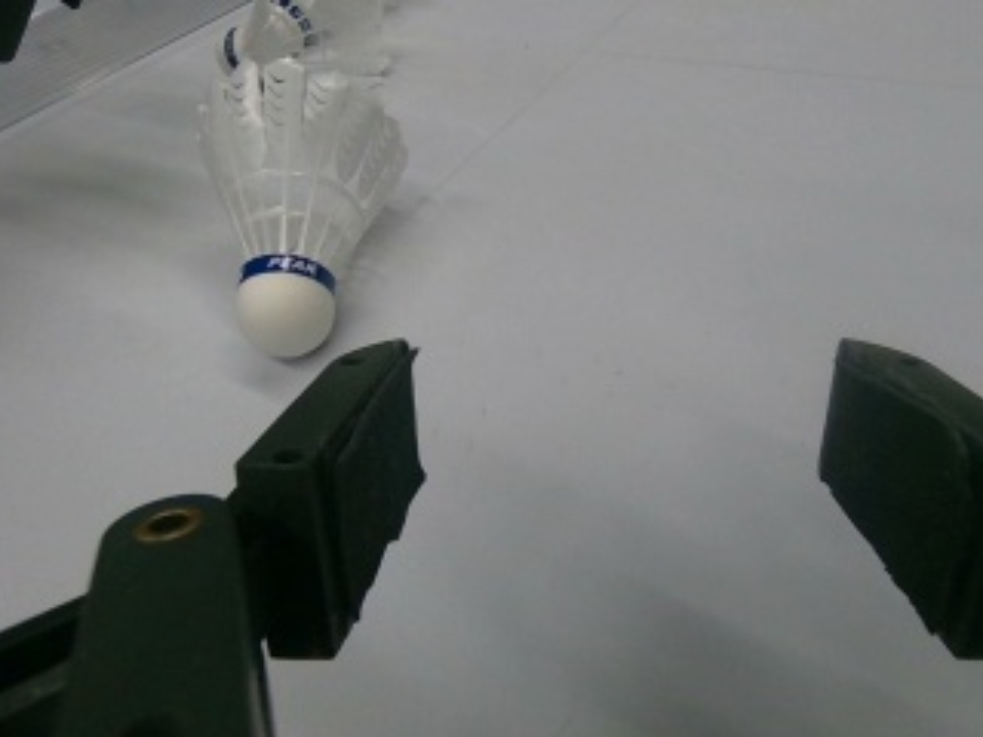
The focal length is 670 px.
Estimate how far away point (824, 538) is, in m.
0.134
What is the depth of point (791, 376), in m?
0.164
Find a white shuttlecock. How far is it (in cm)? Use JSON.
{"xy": [299, 136], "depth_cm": 18.6}
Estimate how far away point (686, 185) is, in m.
0.224
